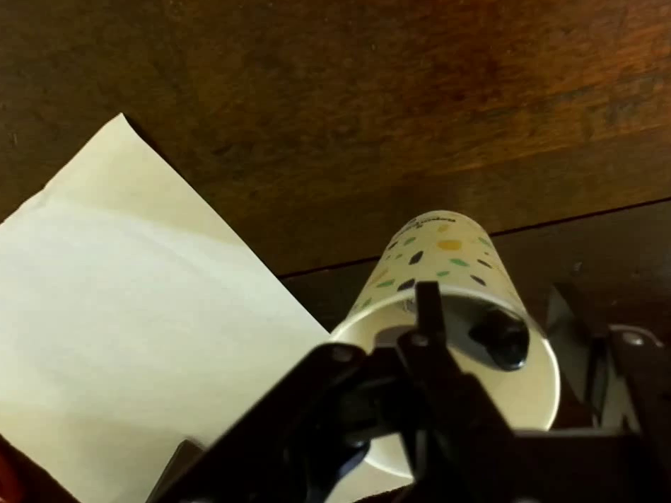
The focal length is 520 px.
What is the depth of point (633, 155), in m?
0.26
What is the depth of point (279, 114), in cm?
26.0
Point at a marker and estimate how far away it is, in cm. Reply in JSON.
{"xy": [506, 340], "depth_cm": 17.3}
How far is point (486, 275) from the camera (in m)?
0.19
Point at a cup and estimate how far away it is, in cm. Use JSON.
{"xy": [445, 257], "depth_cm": 20.2}
